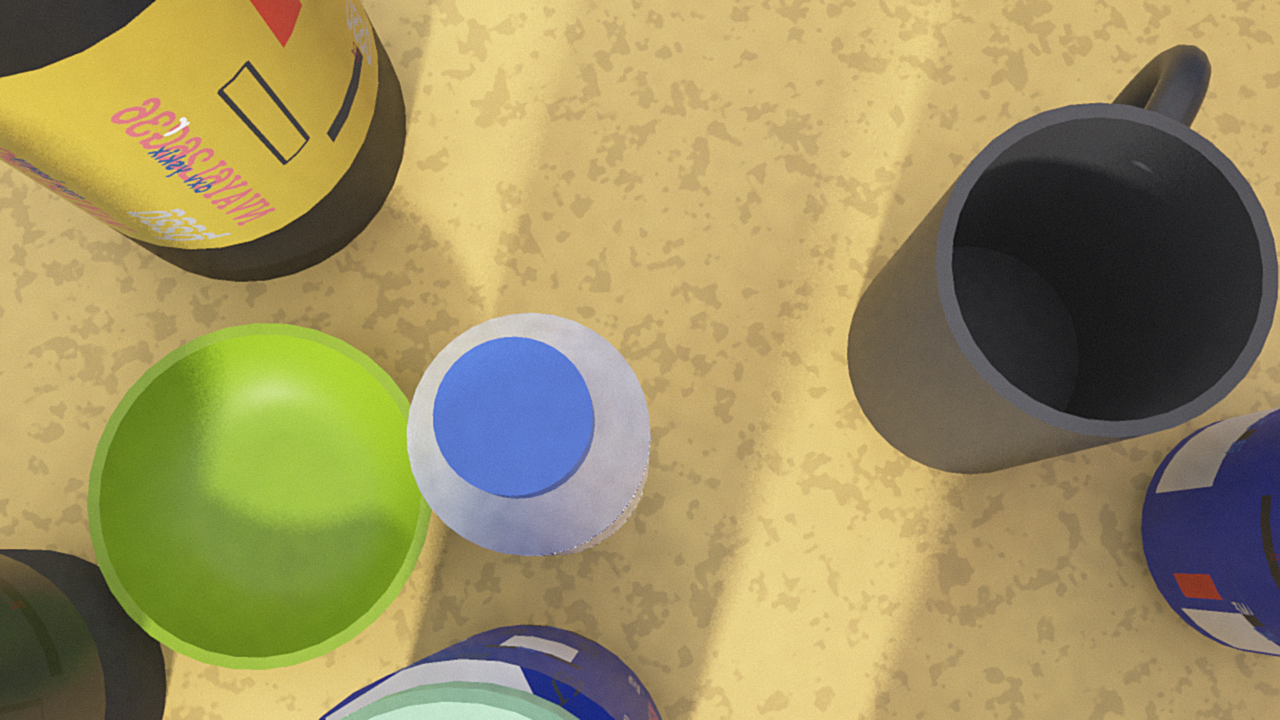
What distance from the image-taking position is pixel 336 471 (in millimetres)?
352

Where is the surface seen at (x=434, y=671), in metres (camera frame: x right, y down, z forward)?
(-0.035, 0.053, 0.225)

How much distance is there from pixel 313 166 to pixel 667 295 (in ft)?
0.343

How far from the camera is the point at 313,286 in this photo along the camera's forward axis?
0.364m

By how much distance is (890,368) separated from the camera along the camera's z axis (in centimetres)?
30.7

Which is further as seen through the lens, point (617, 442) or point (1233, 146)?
point (1233, 146)

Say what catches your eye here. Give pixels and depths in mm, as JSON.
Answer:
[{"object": "bowl", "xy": [257, 497], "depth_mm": 351}]

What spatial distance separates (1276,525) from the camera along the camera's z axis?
0.273 m

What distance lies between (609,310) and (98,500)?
0.141 metres

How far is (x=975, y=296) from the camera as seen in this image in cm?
35.8

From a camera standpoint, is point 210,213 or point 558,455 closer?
point 558,455

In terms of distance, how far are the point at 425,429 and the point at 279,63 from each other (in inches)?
3.12

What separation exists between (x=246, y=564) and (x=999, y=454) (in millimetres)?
196

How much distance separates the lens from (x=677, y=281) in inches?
14.31

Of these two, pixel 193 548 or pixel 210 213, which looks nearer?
pixel 210 213

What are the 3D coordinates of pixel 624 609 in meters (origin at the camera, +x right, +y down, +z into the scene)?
(-0.004, 0.067, 0.350)

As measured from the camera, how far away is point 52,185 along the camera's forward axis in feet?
0.910

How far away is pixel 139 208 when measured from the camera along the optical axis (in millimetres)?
287
